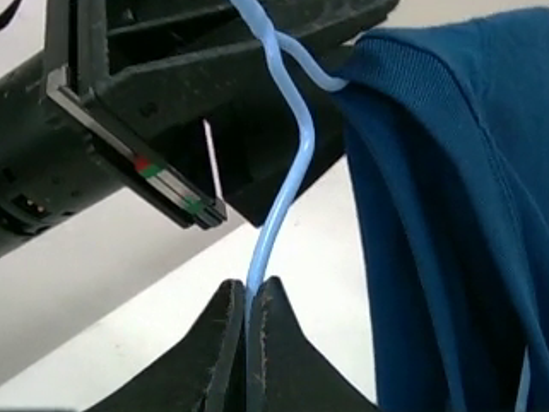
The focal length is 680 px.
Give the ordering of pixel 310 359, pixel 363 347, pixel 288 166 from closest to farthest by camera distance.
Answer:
1. pixel 310 359
2. pixel 288 166
3. pixel 363 347

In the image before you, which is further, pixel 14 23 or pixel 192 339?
pixel 14 23

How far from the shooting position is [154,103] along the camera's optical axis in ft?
0.621

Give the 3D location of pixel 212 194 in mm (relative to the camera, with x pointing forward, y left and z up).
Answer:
(224, 20, 4)

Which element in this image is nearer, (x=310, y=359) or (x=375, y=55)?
(x=310, y=359)

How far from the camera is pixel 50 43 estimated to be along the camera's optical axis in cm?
20.7

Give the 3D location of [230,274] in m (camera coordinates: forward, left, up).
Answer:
(0.797, 0.052, -0.081)

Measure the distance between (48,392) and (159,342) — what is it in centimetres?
12.8

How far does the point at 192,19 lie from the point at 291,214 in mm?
684

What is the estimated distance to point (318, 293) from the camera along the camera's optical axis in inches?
27.82

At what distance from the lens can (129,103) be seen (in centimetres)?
18.7

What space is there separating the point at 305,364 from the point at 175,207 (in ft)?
0.455

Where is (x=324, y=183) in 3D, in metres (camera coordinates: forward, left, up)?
(0.924, -0.068, 0.030)

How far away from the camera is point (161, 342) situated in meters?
0.725

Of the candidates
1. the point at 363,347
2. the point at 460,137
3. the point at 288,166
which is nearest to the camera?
the point at 460,137

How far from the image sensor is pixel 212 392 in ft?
0.283

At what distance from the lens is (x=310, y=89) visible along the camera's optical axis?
0.651 ft

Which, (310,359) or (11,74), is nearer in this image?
(310,359)

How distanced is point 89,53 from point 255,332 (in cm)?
11.8

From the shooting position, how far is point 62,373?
0.737 m

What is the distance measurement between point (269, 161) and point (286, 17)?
0.049 meters

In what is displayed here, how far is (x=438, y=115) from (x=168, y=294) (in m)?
0.657

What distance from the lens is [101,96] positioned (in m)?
0.185
